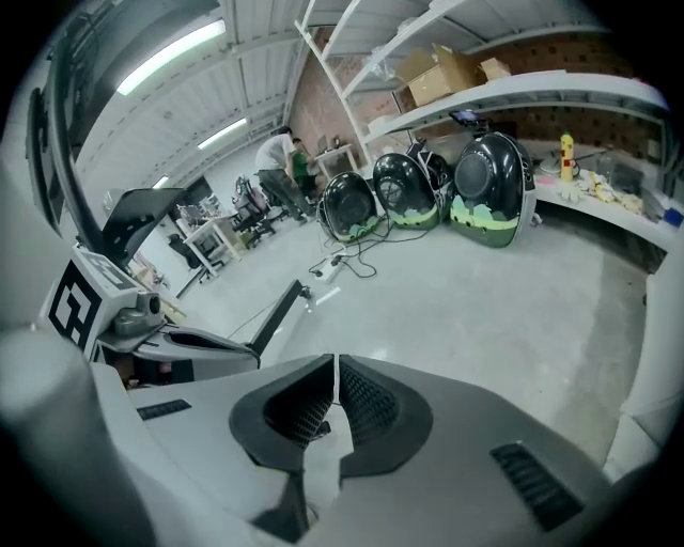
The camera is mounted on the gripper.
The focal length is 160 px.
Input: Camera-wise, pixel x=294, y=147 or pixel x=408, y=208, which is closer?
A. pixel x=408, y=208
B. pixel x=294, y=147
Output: A.
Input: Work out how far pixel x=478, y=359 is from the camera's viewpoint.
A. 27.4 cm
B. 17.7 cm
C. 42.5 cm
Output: A.
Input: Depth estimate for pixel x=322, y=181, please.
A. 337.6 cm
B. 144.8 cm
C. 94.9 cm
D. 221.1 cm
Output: D.
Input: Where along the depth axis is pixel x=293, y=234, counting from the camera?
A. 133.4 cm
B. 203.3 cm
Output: B.
